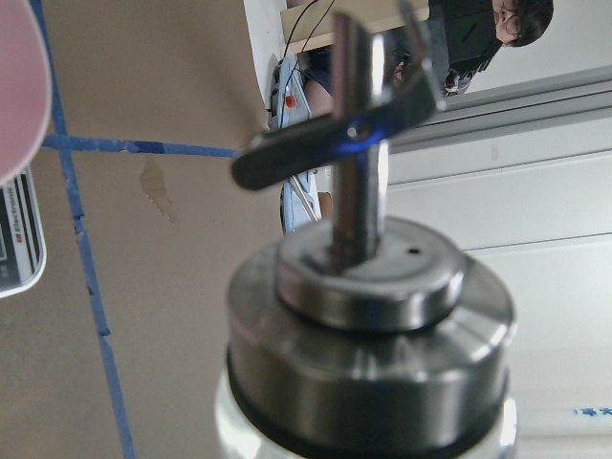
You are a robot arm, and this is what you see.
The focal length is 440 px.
Query: Which one is farther, camera-wise: the spot at [185, 329] or the spot at [56, 272]?
Result: spot at [185, 329]
Query: Answer this for the image: the spot at [167, 121] closer to the camera than the spot at [267, 160]? Reply YES or NO.
Result: NO
Query: The spot at [185, 329] is how far from the spot at [267, 160], in metres?
Result: 0.299
Query: Is the spot at [496, 422] less than 0.19 m out from the lens? Reply YES or NO.
Result: YES
Query: Give me the range from the camera to the spot at [234, 209]. [metres]
Result: 0.523
Query: Report the depth value at the spot at [361, 66]. [metres]
Result: 0.116
